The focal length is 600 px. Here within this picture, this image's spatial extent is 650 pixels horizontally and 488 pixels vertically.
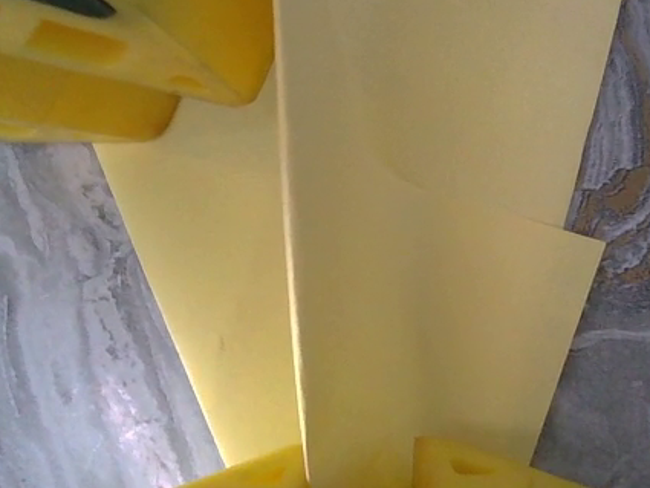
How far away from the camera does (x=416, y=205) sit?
0.107 meters

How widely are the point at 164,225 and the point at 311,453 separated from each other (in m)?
0.053

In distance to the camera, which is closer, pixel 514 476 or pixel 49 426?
pixel 514 476

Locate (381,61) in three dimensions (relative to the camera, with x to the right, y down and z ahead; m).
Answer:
(0.011, -0.034, 0.112)

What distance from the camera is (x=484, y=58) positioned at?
0.355ft

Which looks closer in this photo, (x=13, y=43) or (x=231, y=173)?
(x=13, y=43)

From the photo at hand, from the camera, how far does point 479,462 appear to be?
0.263 ft

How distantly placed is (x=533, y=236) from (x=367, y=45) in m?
0.047

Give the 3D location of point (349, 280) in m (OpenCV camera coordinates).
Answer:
(0.004, 0.007, 0.106)

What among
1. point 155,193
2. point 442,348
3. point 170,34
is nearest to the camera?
point 170,34

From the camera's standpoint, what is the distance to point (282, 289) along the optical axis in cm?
10.9

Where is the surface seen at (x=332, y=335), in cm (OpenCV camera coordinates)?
(0.1, 1.6, 10.4)

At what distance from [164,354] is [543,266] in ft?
0.230

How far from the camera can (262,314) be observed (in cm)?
10.9

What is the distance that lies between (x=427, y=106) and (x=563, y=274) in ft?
0.128

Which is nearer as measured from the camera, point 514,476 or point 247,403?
point 514,476

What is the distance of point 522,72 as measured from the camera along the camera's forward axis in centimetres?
10.6

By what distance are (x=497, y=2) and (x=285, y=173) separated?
51 millimetres

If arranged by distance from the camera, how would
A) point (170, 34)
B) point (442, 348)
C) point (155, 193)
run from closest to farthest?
1. point (170, 34)
2. point (442, 348)
3. point (155, 193)

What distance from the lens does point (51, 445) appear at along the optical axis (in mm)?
115

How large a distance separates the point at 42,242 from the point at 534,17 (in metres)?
0.106

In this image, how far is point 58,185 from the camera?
128 millimetres

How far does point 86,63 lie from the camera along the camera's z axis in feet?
0.254
